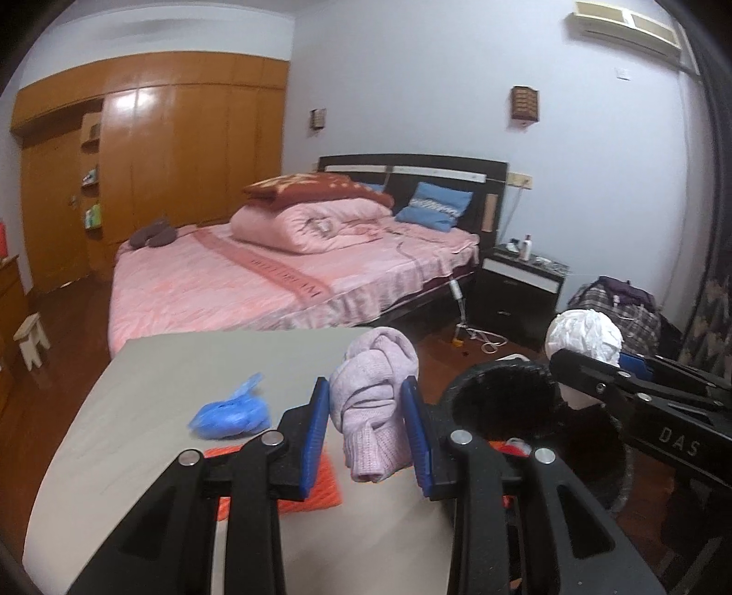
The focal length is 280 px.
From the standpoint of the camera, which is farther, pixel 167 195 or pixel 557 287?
pixel 167 195

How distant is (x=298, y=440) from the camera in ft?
0.240

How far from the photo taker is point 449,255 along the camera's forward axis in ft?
4.854

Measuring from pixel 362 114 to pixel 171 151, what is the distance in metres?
2.042

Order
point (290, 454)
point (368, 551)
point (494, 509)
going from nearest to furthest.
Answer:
1. point (494, 509)
2. point (290, 454)
3. point (368, 551)

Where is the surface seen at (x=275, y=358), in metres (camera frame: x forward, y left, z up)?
(0.462, 0.156, -0.104)

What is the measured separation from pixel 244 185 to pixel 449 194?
2.495 metres

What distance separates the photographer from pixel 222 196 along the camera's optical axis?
2.873 metres

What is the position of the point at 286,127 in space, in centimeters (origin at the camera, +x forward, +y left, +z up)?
(303.7, 101.4, 219.0)

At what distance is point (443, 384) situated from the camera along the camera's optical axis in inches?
45.54

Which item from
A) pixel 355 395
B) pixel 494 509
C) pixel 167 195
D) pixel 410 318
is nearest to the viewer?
pixel 494 509

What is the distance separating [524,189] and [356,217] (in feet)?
3.694

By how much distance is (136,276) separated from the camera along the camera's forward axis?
931 mm

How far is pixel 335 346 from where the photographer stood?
0.510 meters

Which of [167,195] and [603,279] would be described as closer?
[603,279]

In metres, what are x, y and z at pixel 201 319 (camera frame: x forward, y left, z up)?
(0.676, 0.450, -0.055)

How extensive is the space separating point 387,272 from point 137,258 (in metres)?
1.357

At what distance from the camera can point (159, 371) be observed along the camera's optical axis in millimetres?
388

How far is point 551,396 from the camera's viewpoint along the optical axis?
0.401 metres

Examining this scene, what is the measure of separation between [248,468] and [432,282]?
1402mm

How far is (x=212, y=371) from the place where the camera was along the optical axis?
41.2cm

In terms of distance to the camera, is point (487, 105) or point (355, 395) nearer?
point (355, 395)

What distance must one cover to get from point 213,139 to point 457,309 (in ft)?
10.102
